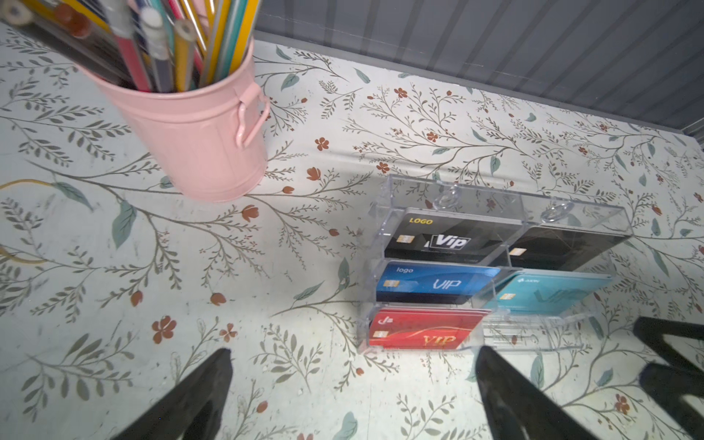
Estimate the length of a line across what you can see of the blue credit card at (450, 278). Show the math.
True span ~ 8.6 cm
Edges: (380, 278), (491, 279)
Apparent span = sqrt((491 - 380)**2 + (279 - 278)**2) = 111 px
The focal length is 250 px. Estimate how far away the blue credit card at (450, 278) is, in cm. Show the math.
Depth = focal length * true span / apparent span = 250 * 8.6 / 111 = 19.4 cm
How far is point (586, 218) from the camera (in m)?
0.185
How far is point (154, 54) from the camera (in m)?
0.095
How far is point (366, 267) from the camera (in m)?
0.233
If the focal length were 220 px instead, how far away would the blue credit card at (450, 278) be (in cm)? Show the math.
Depth = focal length * true span / apparent span = 220 * 8.6 / 111 = 17.0 cm
